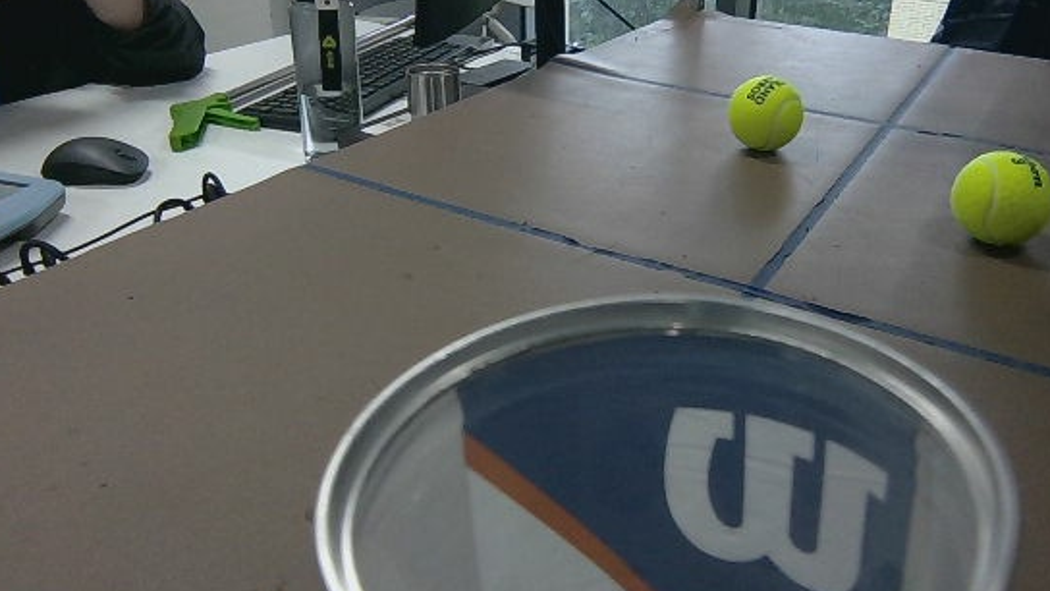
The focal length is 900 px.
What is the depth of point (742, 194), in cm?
72.5
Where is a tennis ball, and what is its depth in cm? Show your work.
Position in the image: (1002, 197)
Opposite edges: (1002, 151), (1002, 244)
Apparent size = 244 − 151 = 93 px
Real size ≈ 6.5 cm
Depth = focal length × real size / apparent size = 900 × 6.5 / 93 = 62.9 cm
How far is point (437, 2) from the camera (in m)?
0.997
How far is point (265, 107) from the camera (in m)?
1.184
